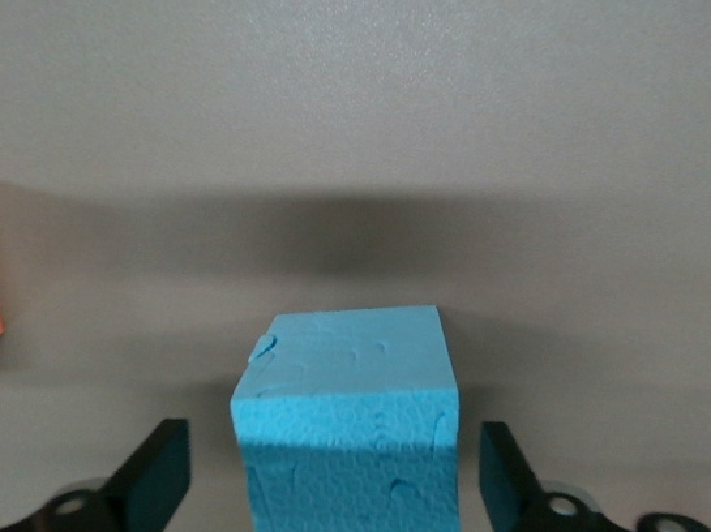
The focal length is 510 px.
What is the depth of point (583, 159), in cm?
17.3
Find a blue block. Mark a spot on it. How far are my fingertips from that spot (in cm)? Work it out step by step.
Where the fingertips would meet: pixel (336, 434), depth ≈ 16.4 cm
Blue block: pixel (345, 406), depth ≈ 12.8 cm
Ahead = object depth - fingertip depth = 12.8 - 16.4 = -3.6 cm
Right of the fingertips ≈ 0.5 cm
Down from the fingertips ≈ -2.1 cm
Distance = √(ahead² + right² + down²) = √((-3.6)² + 0.5² + (-2.1)²) = 4.2 cm
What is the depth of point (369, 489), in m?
0.13
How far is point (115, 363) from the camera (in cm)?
19.3
